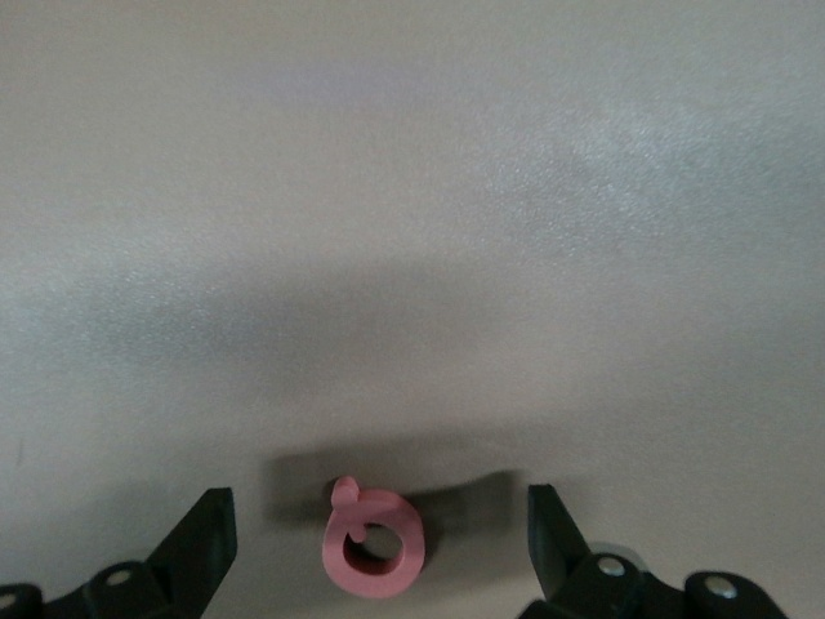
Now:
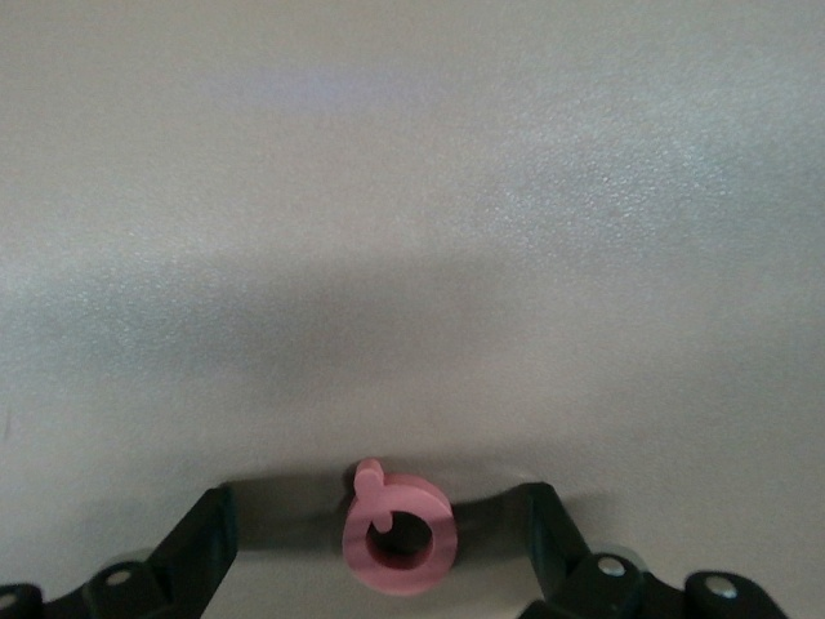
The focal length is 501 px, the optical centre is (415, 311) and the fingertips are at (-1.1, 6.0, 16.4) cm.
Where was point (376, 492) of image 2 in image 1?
[351, 506]
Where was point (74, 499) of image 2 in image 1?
[83, 488]
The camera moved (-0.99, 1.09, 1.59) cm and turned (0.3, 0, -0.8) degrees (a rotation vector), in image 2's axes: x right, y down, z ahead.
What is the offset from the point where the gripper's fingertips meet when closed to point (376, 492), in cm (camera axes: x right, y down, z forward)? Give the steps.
In image 1: (351, 506)
Lens distortion: small
Corrected for the turn = (351, 506) rotated by (-0.3, 0, 0.8) degrees = (348, 508)
Disparity in x = 348 - 376 = -28 px
Pixels from centre = 348 - 415 = -67 px
Depth = (focal length * move right - pixels from centre * move ahead) / disparity = (501 * (-0.99) - (-67) * 1.59) / (-28) = (-495.99 - (-106.53)) / (-28) = -389.46 / (-28) = 13.9 cm
Right of the camera = (x - centre x) * depth / focal length = (376 - 415) * 13.9 / 501 = -1.1 cm
Down from the camera = (y - centre y) * depth / focal length = (492 - 311) * 13.9 / 501 = 5.0 cm
From the fingertips = (right, down, depth) - fingertips = (-1.1, 5.0, 13.9) - (-1.1, 6.0, 16.4) = (0.0, -1.0, -2.5) cm
Between the fingers? maybe
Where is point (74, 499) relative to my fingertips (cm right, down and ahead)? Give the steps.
In image 1: (83, 488)
Lens distortion: too large to triangulate
Depth by eye ~ 14.8 cm
Right of the camera = (x - centre x) * depth / focal length = (74 - 415) * 14.8 / 501 = -10.1 cm
Down from the camera = (y - centre y) * depth / focal length = (499 - 311) * 14.8 / 501 = 5.6 cm
From the fingertips = (right, down, depth) - fingertips = (-10.1, 5.6, 14.8) - (-1.1, 6.0, 16.4) = (-9.0, -0.4, -1.6) cm
Between the fingers? no
